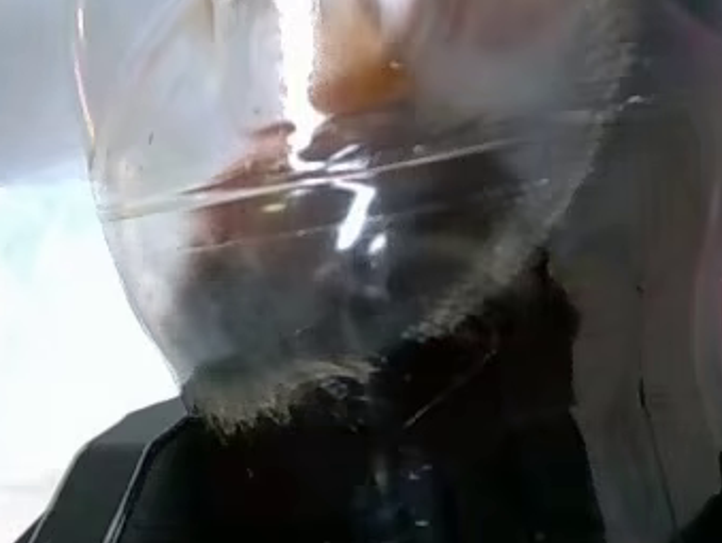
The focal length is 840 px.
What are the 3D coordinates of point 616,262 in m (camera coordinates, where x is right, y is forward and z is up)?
(0.020, 0.066, 0.001)

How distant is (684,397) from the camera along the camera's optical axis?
6.9 centimetres

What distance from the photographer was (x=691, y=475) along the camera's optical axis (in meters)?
0.069

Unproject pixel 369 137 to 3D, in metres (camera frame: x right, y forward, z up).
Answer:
(0.001, 0.068, 0.011)

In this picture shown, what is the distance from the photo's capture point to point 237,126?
7.5cm

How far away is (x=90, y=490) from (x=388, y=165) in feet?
0.123

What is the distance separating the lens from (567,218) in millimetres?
65

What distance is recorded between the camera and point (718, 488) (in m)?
0.070

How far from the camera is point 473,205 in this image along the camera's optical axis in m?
0.065

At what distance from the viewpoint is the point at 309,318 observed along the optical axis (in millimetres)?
68

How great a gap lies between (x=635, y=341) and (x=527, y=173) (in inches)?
0.64

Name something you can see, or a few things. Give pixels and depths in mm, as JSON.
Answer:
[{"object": "dark cola bottle", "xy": [461, 241], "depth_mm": 65}]

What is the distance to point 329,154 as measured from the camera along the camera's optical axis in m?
0.069

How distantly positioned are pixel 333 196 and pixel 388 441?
2.0 centimetres
